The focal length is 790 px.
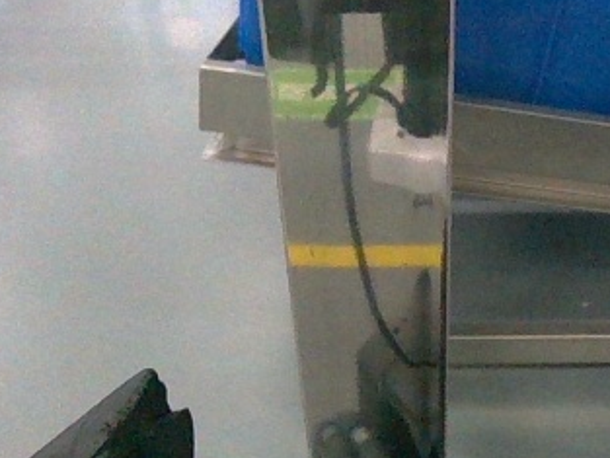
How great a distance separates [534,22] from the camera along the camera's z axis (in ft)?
2.546

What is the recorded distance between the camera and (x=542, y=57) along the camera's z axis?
79.5 cm

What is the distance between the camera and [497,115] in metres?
0.781

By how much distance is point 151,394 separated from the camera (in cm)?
9.7
